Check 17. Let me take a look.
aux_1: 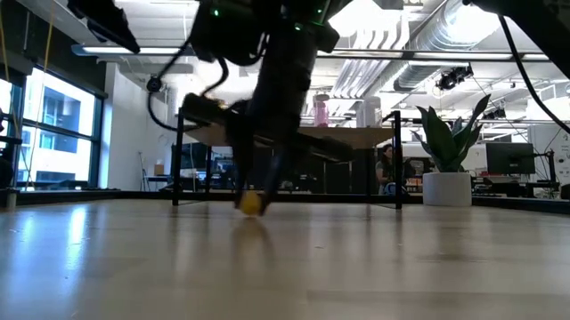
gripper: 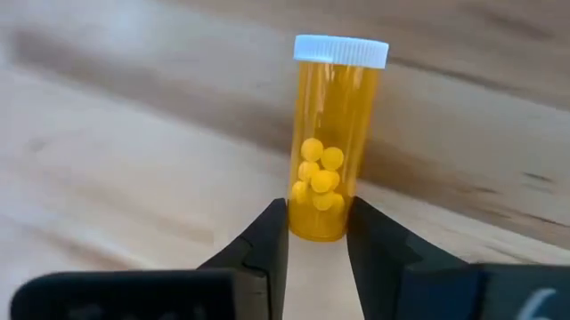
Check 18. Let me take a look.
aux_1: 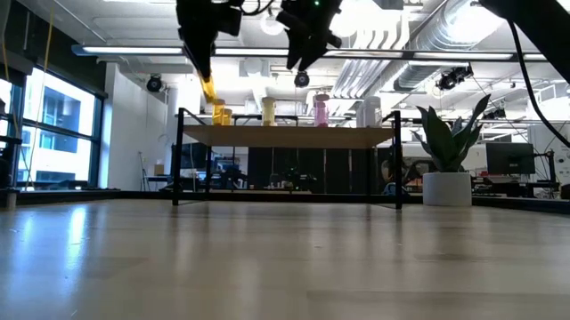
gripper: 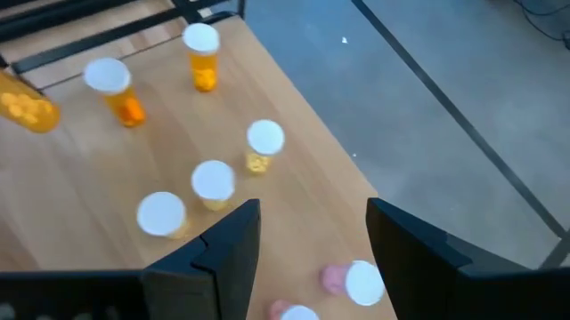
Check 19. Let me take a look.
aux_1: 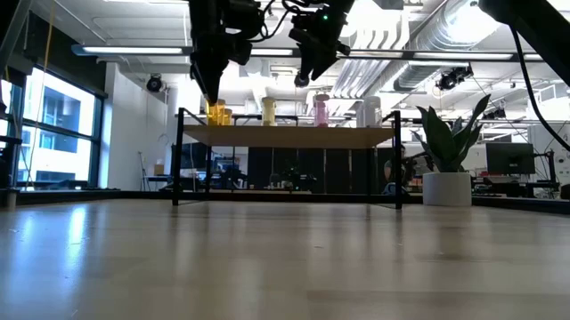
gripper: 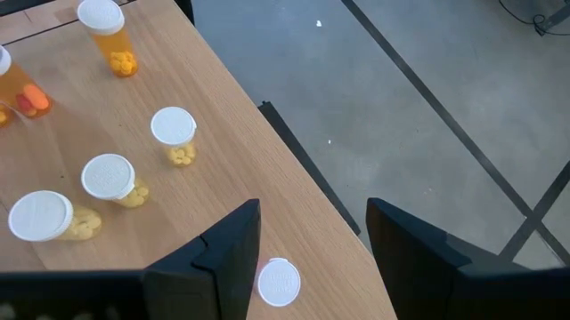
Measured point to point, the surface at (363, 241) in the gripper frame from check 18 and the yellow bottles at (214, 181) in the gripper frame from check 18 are 5.8 in apart.
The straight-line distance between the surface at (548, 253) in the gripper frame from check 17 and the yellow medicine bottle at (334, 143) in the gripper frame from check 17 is 3.5 in.
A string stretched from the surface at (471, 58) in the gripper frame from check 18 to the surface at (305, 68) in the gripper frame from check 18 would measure 45.1 in.
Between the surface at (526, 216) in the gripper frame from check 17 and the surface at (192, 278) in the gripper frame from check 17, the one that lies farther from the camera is the surface at (526, 216) in the gripper frame from check 17.
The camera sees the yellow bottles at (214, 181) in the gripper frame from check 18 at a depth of 7.3 in.
